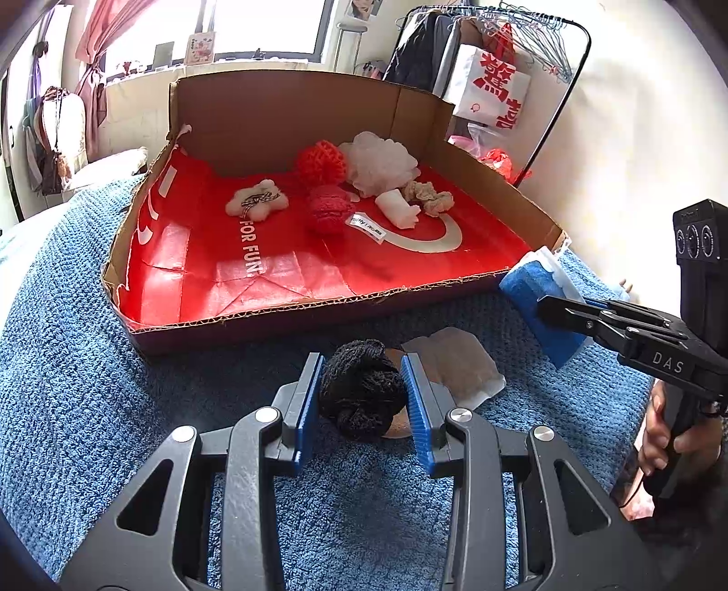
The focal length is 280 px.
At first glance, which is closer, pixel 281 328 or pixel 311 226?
pixel 281 328

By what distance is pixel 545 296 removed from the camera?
14.5 centimetres

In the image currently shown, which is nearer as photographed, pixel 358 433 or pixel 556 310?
pixel 358 433

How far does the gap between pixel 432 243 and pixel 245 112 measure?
0.256 metres

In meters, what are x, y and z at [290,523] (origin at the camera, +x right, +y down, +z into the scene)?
(-0.032, 0.105, 0.091)

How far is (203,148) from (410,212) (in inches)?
9.87

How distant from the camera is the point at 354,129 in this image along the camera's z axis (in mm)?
322

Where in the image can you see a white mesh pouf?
[380, 161]

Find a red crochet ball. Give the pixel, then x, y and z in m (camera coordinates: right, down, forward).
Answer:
(321, 159), at (-0.041, -0.134, 0.264)

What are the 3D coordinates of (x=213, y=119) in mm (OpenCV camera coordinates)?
(-167, -194, 243)

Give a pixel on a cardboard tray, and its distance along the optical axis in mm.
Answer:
[319, 314], 141 mm

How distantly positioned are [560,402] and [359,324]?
16.6 centimetres

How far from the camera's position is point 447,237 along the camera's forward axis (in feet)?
0.946

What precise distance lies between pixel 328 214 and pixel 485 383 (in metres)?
0.171

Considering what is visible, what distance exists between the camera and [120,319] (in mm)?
95

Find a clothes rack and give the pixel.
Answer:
(574, 79)

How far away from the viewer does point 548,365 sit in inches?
7.36

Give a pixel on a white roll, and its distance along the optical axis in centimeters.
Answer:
(397, 209), 27.7 centimeters

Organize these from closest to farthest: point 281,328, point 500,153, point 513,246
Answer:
point 281,328 → point 513,246 → point 500,153

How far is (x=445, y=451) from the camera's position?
6.6 cm

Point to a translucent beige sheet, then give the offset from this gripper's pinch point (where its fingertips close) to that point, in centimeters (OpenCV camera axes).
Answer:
(458, 364), offset (6.3, 1.3, 3.9)

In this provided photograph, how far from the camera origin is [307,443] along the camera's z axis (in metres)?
0.076

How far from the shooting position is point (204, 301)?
0.518 feet
